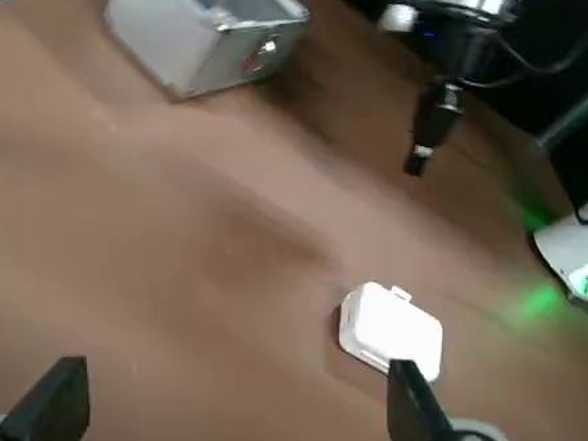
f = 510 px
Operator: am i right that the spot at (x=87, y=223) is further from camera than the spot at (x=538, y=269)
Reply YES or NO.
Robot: NO
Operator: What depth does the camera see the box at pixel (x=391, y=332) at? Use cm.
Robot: Roughly 53.0 cm
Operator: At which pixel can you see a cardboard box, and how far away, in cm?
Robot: No cardboard box in this image
